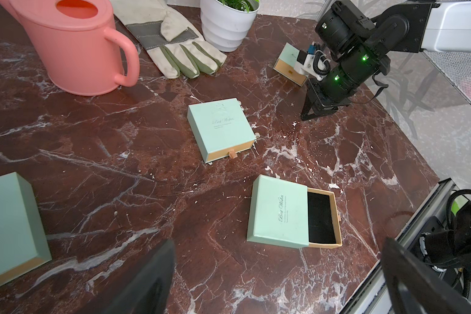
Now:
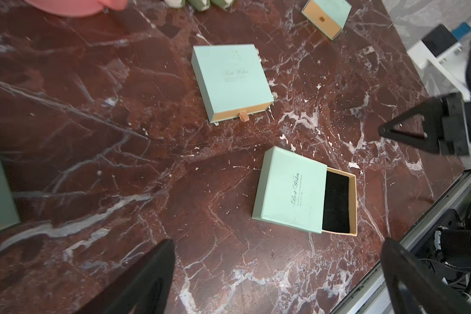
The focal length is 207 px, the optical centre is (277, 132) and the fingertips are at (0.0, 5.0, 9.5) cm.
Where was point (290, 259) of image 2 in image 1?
[285, 275]
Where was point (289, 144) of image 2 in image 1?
[274, 173]
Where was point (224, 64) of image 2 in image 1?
[213, 115]
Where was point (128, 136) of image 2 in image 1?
[138, 181]
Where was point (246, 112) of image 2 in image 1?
[234, 151]
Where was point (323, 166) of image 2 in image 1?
[304, 187]
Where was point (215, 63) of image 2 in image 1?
[205, 115]
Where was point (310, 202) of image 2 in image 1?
[295, 218]
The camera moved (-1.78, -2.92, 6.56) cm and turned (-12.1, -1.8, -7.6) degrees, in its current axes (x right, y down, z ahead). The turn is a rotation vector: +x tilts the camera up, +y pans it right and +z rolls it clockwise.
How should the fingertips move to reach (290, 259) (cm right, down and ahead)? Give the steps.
Same point in image 1: (285, 275)
Lens distortion: small
Corrected for the turn = (285, 275) rotated by (12.1, 1.8, 7.6) degrees = (276, 218)
Parallax in y = 218 − 259 = -41 px
Pixels from centre = 218 − 132 = 86 px
Depth = (focal length × move down − pixels from centre × move ahead) / parallax = (207 × (-2.92) − 86 × 6.56) / (-41) = (-604.44 − 564.16) / (-41) = -1168.6 / (-41) = 28.5 cm
Right of the camera ≈ 1.9 cm
Down from the camera ≈ 16.4 cm
From the fingertips = (right, down, depth) − fingertips = (1.9, 16.4, 28.5) − (0.0, 5.0, 9.5) = (1.9, 11.4, 19.0) cm
Is that point where the fingertips would close? no
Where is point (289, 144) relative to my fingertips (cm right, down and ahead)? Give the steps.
Same point in image 1: (274, 173)
Lens distortion: small, but non-square pixels can throw off triangulation
Estimated depth ≈ 34.2 cm
Right of the camera ≈ 2.0 cm
Down from the camera ≈ 1.7 cm
From the fingertips = (right, down, depth) − fingertips = (2.0, 1.7, 34.2) − (0.0, 5.0, 9.5) = (2.0, -3.3, 24.7) cm
Is that point where the fingertips would close? no
